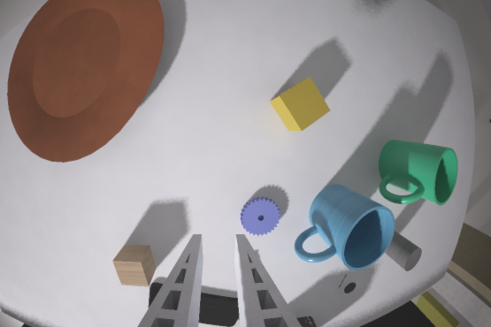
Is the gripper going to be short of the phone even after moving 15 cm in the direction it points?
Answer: no
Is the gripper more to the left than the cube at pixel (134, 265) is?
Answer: no
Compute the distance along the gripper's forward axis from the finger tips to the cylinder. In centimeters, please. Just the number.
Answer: 7.3
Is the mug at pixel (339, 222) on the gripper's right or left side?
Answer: right
